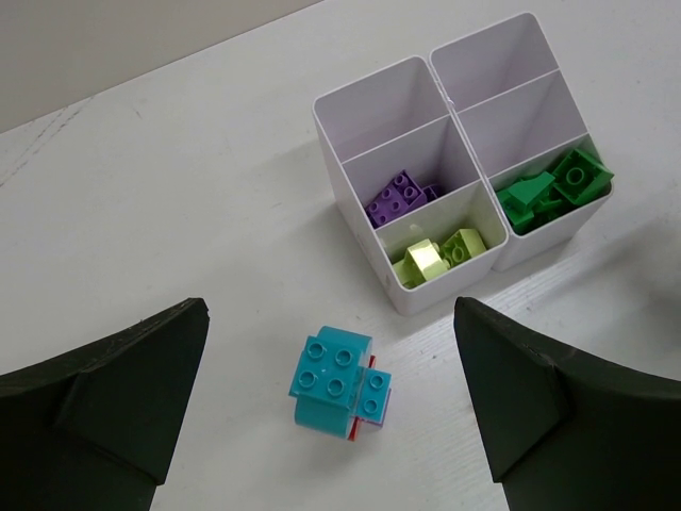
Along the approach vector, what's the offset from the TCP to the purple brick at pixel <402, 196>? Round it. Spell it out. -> Eighteen centimetres
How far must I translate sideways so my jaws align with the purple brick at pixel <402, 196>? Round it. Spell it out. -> Right: six centimetres
